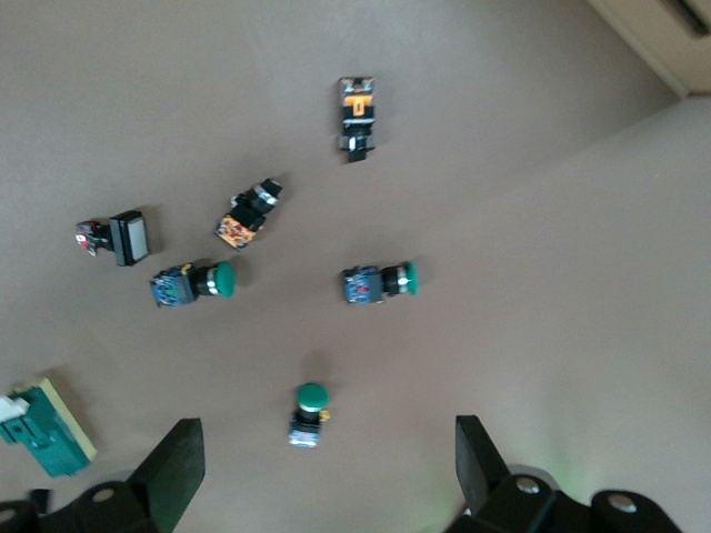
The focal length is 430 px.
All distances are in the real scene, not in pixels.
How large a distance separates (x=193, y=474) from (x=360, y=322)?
37.1cm

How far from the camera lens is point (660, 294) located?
53.1 centimetres

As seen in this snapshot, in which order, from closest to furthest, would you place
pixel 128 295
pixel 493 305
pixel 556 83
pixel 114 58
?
pixel 114 58
pixel 556 83
pixel 128 295
pixel 493 305

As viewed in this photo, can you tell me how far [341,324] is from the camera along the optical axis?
507 mm

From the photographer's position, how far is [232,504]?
23.42 inches

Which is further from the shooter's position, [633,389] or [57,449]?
[633,389]

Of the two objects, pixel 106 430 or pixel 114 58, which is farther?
pixel 106 430

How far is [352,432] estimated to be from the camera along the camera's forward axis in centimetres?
56.7

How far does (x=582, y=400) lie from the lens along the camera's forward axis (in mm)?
583

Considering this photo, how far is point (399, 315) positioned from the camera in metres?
0.509

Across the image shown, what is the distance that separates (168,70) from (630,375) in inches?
25.98

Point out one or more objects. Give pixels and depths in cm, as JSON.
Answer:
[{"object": "load switch", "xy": [44, 429], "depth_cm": 47.7}]

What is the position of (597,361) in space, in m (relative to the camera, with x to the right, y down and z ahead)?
(0.314, 0.122, 0.560)

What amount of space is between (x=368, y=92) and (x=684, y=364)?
0.553 m

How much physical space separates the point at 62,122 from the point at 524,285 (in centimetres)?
51.5

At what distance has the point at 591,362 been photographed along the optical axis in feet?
1.839

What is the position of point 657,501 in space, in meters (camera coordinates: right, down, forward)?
(0.469, 0.366, 0.669)

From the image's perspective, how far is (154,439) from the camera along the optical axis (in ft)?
1.784
